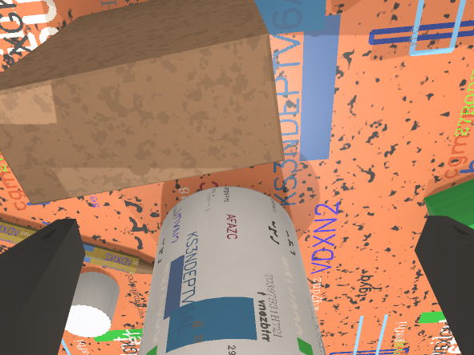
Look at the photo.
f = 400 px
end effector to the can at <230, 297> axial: 1.3 cm
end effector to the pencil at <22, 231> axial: 8.1 cm
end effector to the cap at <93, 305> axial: 6.3 cm
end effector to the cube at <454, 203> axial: 7.5 cm
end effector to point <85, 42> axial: 3.6 cm
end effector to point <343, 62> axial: 8.8 cm
